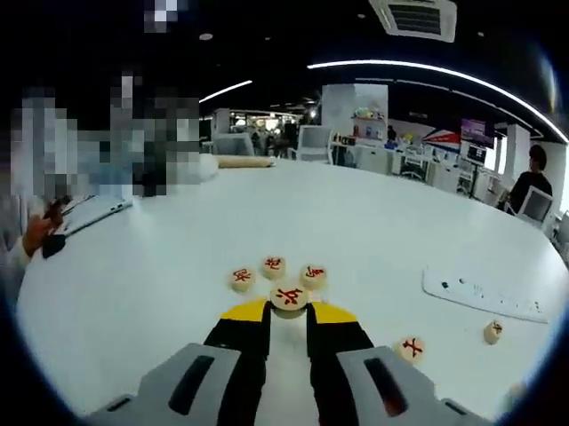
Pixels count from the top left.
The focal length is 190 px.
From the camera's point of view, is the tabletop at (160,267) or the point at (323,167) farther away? The point at (323,167).
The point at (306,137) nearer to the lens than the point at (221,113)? Yes.
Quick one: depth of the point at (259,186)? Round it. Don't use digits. Fifty centimetres.
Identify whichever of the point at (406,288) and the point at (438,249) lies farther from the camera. The point at (438,249).
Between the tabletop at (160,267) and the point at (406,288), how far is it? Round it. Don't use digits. Thirty centimetres.
